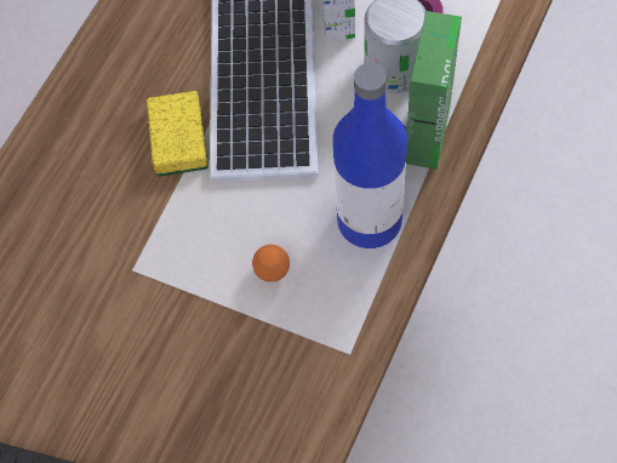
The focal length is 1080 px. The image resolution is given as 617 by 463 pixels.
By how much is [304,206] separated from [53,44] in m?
1.07

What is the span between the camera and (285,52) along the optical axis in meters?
1.35

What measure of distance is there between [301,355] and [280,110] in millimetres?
309

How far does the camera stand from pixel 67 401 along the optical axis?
46.85 inches

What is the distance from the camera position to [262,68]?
4.417 feet

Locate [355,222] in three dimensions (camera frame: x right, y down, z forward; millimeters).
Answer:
(52, -10, 1195)

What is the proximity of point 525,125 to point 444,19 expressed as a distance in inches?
35.40

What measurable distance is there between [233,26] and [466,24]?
0.974 feet

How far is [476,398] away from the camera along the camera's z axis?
1.80 m

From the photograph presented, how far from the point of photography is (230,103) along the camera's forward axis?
1.33 m

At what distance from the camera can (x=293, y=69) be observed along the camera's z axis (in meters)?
1.34

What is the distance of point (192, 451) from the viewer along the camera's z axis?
115.9cm

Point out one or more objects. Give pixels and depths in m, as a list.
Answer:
- can (394, 38): 1.240 m
- ball (270, 263): 1.203 m
- bottle (370, 164): 1.075 m

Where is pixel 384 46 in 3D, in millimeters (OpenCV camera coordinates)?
(88, -214, 1247)

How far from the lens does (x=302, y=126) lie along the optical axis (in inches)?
51.34
